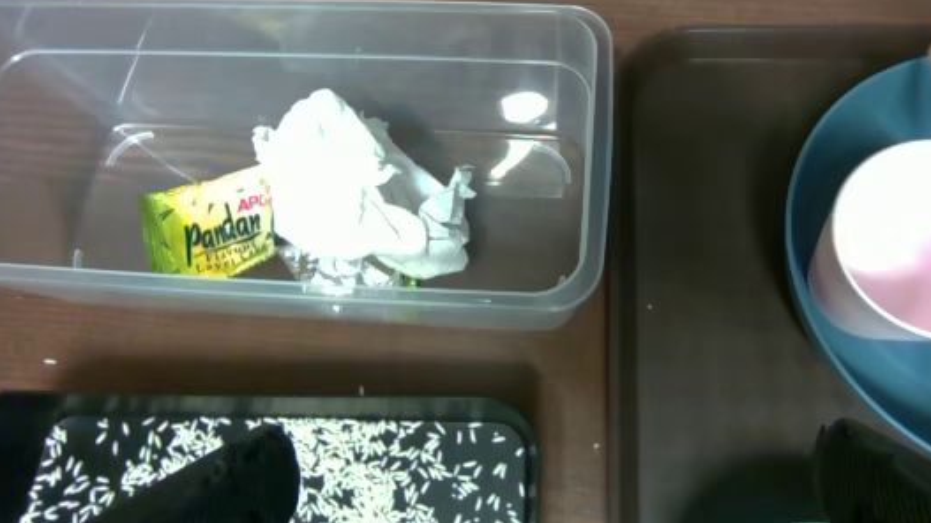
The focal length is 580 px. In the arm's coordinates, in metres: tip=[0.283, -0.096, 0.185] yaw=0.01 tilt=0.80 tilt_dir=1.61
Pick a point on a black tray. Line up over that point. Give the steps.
Black tray: at (726, 389)
Where the gripper would land: (560, 453)
Error right in the image ~ 0.081 m
Error up in the image ~ 0.029 m
Image right, in the arm's axes = (cos(yaw), sin(yaw)) = (cos(0.01), sin(0.01)) = (1.000, 0.010)
Image up, in the arm's axes = (-sin(yaw), cos(yaw)) = (-0.010, 1.000)
Move = error right * image right + error up * image up = 0.081 * (1.000, 0.010) + 0.029 * (-0.010, 1.000) = (0.081, 0.030) m
New position = tip + move = (0.283, -0.096) + (0.081, 0.030) = (0.364, -0.066) m
Distance to move = sqrt(0.081**2 + 0.030**2) = 0.086 m
Lined up already (within 0.02 m)? 0.086 >= 0.02, so no
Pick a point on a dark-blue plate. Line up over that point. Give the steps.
Dark-blue plate: at (919, 380)
Where the gripper would land: (560, 453)
Error right in the image ~ 0.172 m
Error up in the image ~ 0.032 m
Image right, in the arm's axes = (cos(yaw), sin(yaw)) = (cos(0.01), sin(0.01)) = (1.000, 0.010)
Image up, in the arm's axes = (-sin(yaw), cos(yaw)) = (-0.010, 1.000)
Move = error right * image right + error up * image up = 0.172 * (1.000, 0.010) + 0.032 * (-0.010, 1.000) = (0.172, 0.034) m
New position = tip + move = (0.283, -0.096) + (0.172, 0.034) = (0.455, -0.062) m
Distance to move = sqrt(0.172**2 + 0.034**2) = 0.175 m
Lined up already (within 0.02 m)? 0.175 >= 0.02, so no
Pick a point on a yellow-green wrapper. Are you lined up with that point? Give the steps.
Yellow-green wrapper: at (207, 219)
Where the gripper would land: (560, 453)
Error right in the image ~ -0.192 m
Error up in the image ~ 0.118 m
Image right, in the arm's axes = (cos(yaw), sin(yaw)) = (cos(0.01), sin(0.01)) = (1.000, 0.010)
Image up, in the arm's axes = (-sin(yaw), cos(yaw)) = (-0.010, 1.000)
Move = error right * image right + error up * image up = -0.192 * (1.000, 0.010) + 0.118 * (-0.010, 1.000) = (-0.193, 0.116) m
New position = tip + move = (0.283, -0.096) + (-0.193, 0.116) = (0.090, 0.020) m
Distance to move = sqrt((-0.193)**2 + 0.116**2) = 0.225 m
Lined up (within 0.02 m)? 0.225 >= 0.02, so no
